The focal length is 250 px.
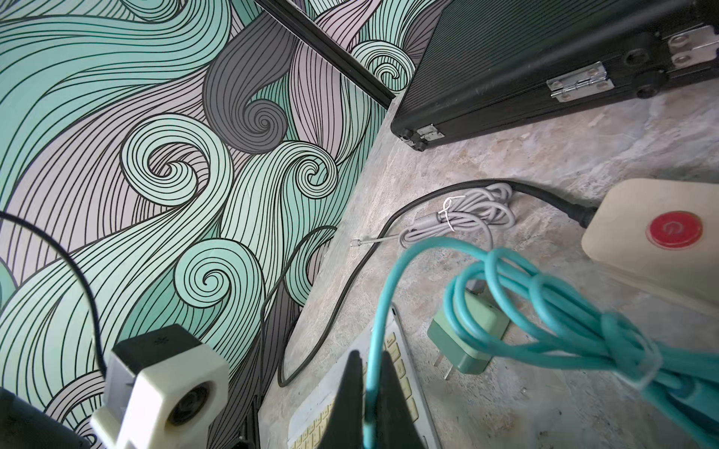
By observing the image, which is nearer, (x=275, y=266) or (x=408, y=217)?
(x=408, y=217)

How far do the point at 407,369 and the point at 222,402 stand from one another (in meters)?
0.162

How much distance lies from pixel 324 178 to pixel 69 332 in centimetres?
51.2

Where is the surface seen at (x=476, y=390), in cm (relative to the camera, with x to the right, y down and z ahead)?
(8.0, 11.4, 18.2)

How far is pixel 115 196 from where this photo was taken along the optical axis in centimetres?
43.8

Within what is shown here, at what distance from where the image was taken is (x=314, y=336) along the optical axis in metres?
0.432

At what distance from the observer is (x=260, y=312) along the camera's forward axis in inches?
21.58

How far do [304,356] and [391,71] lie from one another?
0.590 m

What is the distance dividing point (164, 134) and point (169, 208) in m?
0.128

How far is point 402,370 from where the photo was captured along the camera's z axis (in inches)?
9.42

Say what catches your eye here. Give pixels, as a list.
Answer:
- teal cable (392, 287)

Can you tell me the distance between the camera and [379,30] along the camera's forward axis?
514 millimetres

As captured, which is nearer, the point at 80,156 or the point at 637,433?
the point at 637,433

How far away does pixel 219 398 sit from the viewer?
4.88 inches

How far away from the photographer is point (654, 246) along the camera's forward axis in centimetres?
11.7

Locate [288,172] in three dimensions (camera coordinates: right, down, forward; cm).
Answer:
(-17.3, -10.5, 57.0)

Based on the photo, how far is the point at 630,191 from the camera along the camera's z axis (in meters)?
0.133

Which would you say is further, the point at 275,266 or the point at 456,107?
the point at 275,266
